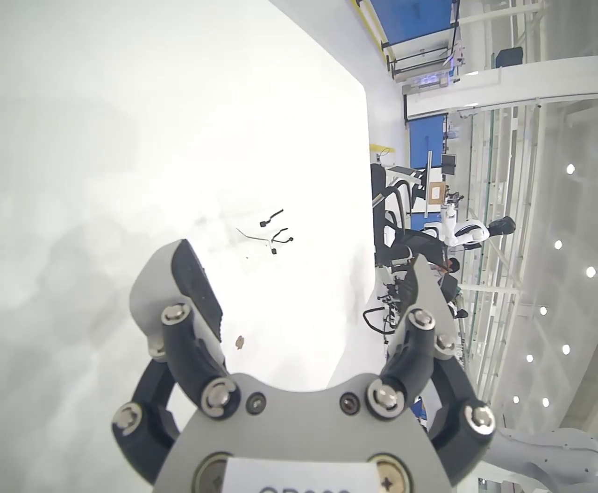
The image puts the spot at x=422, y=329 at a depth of 0.078 metres.
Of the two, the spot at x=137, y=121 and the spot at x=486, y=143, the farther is the spot at x=486, y=143.
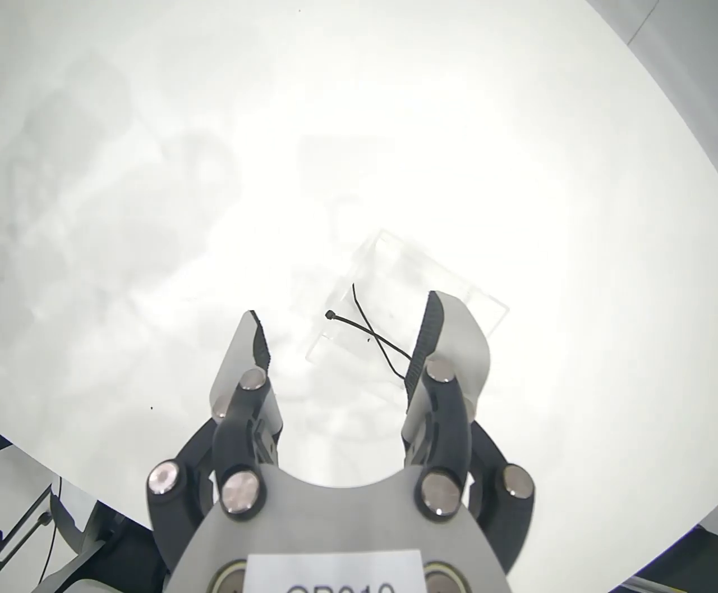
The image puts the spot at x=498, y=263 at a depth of 0.197 metres.
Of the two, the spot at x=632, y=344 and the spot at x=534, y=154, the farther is the spot at x=632, y=344.
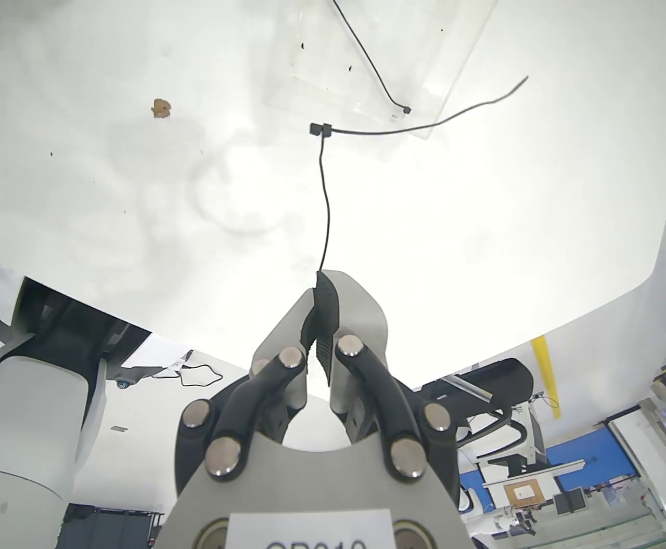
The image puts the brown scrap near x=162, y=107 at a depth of 0.166 metres.
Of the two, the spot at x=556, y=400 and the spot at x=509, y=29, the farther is the spot at x=556, y=400.
